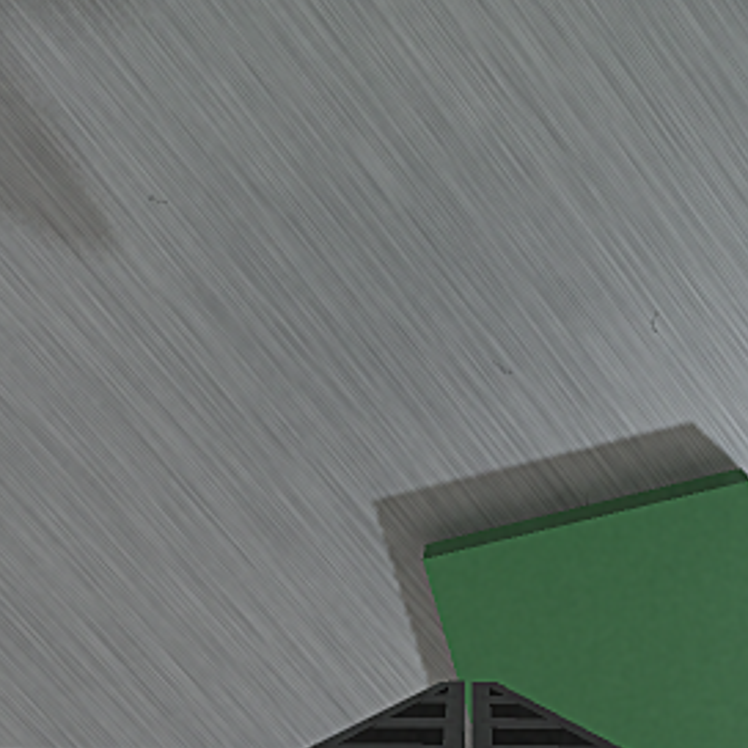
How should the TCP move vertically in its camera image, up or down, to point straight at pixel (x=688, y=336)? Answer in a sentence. To be aimed dead at pixel (x=688, y=336), I should move in my camera view up.
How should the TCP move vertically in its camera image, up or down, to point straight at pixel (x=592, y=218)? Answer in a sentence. To be aimed dead at pixel (x=592, y=218), I should move in my camera view up.
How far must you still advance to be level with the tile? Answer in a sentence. Only counting the approach direction, the tile is forward of the fingertip plane by 0.050m.
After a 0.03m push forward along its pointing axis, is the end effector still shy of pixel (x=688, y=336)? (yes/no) Yes
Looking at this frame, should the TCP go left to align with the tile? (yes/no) No
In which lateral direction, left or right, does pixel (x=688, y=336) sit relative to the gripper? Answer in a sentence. In this image, pixel (x=688, y=336) sits on the gripper's right.
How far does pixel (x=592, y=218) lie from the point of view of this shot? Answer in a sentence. Pixel (x=592, y=218) is at a depth of 0.196m.
